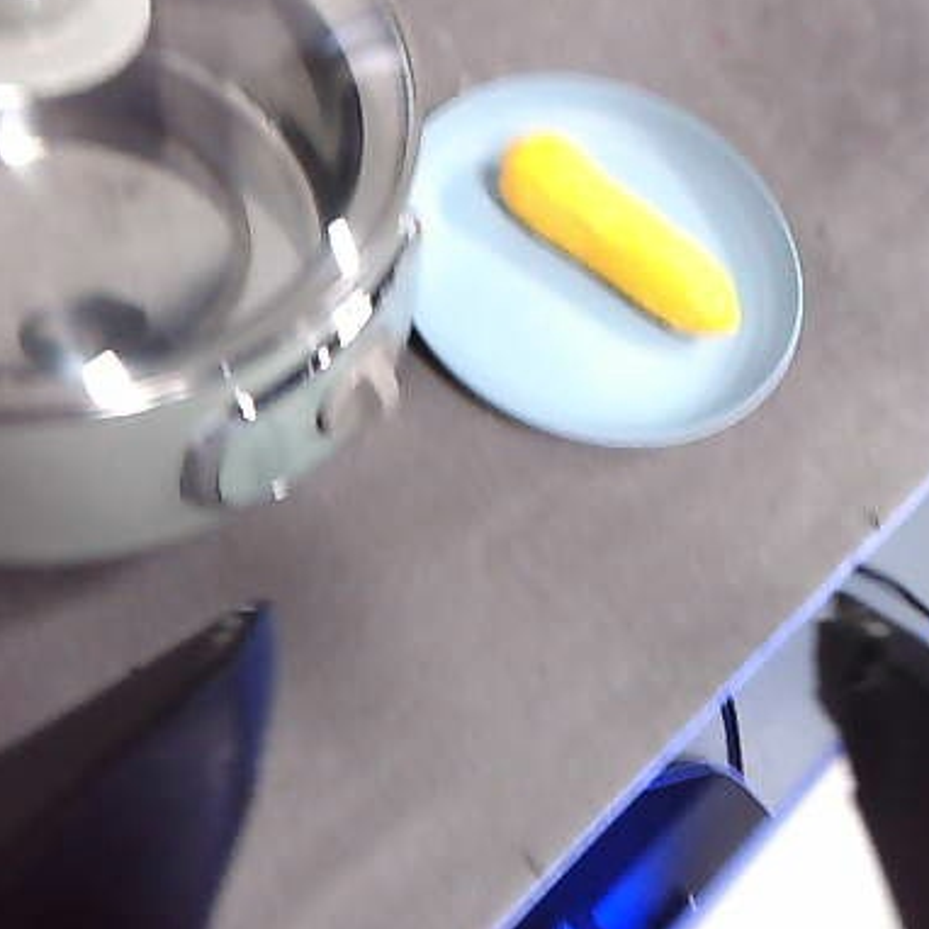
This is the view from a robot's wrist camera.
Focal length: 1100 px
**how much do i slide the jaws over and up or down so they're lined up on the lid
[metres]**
left by 0.134, then up by 0.063

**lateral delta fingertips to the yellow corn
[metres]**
right by 0.003

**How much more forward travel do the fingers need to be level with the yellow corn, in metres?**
0.387

